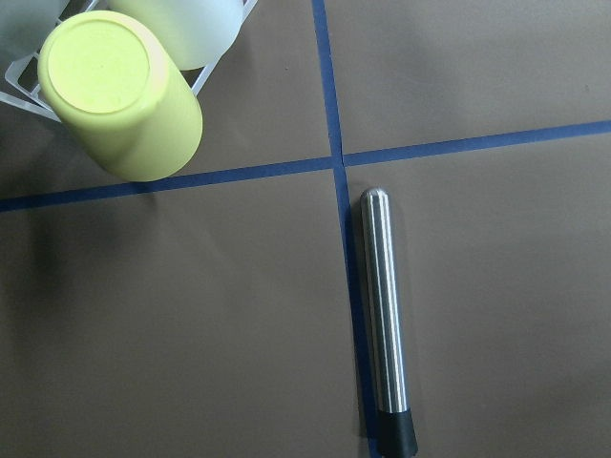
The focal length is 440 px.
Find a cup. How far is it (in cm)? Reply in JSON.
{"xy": [111, 83], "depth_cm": 19.9}
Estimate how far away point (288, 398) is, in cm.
35.9
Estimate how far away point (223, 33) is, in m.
0.265
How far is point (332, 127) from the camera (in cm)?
35.4
